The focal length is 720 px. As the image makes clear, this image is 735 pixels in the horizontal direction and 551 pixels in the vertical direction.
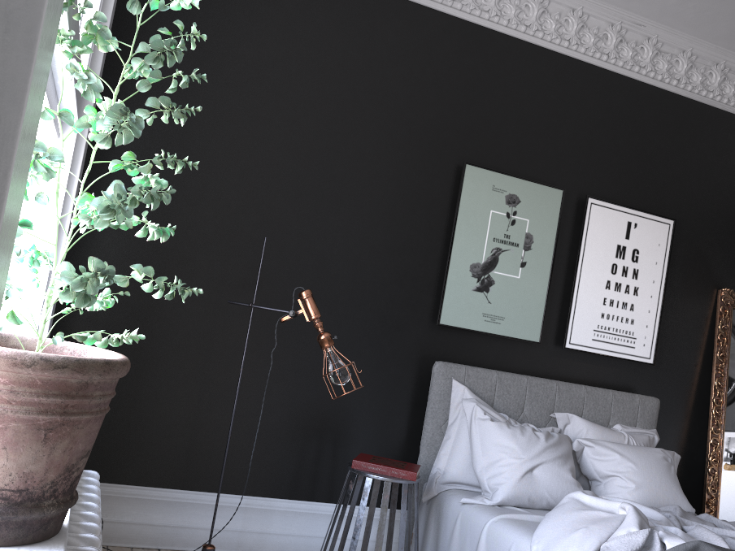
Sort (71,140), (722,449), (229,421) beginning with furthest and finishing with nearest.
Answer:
1. (722,449)
2. (229,421)
3. (71,140)

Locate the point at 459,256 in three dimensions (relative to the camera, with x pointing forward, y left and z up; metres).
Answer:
(4.68, -0.60, 0.12)

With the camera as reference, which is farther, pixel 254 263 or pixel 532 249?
pixel 532 249

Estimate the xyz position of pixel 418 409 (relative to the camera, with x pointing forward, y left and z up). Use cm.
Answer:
(461, -32, -86)

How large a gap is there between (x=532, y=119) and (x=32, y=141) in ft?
14.2

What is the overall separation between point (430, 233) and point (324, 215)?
72 centimetres

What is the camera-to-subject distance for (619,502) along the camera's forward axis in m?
3.47

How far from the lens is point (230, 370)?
13.7 ft

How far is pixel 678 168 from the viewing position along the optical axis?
212 inches

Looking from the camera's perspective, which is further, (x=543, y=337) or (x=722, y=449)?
(x=722, y=449)

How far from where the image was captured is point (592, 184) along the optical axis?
5111mm

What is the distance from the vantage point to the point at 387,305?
14.9ft

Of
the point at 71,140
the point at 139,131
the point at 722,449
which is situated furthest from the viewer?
the point at 722,449

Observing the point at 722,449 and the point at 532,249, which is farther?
the point at 722,449

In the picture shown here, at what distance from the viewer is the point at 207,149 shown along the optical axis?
4.16 metres

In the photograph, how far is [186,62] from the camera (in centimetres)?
413

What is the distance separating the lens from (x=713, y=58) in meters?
5.41

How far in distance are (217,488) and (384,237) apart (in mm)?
1813

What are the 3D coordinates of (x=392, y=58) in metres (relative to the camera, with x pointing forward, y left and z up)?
(4.58, -0.16, 1.37)

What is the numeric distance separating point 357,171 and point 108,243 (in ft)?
5.05

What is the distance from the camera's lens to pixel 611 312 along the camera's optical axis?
16.7 ft

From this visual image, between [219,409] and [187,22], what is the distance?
224cm

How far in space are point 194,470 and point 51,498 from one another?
296 centimetres
